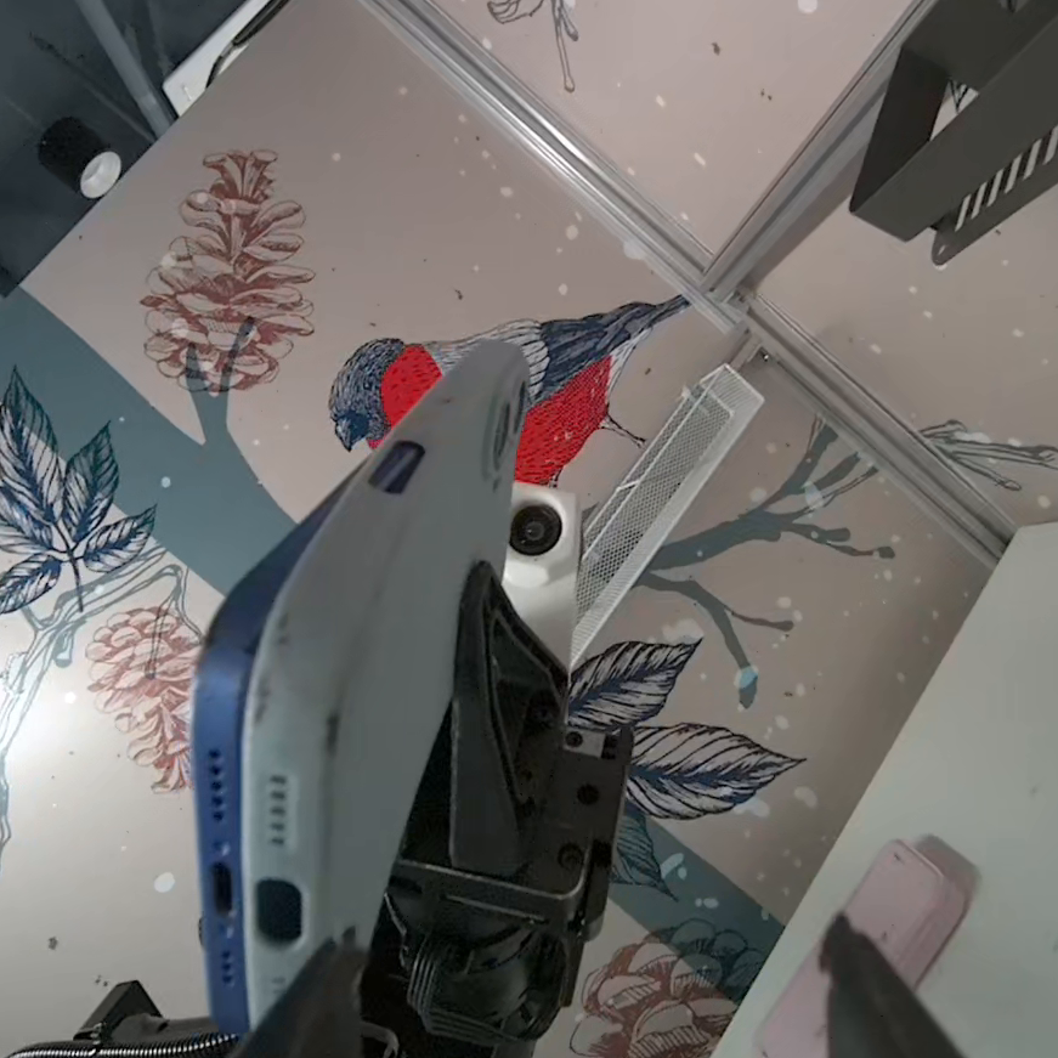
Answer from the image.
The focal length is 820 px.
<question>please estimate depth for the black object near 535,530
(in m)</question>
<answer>0.311 m</answer>
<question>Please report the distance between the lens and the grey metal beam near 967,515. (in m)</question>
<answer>0.915 m</answer>
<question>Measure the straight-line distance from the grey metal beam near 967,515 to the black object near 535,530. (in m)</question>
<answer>0.748 m</answer>
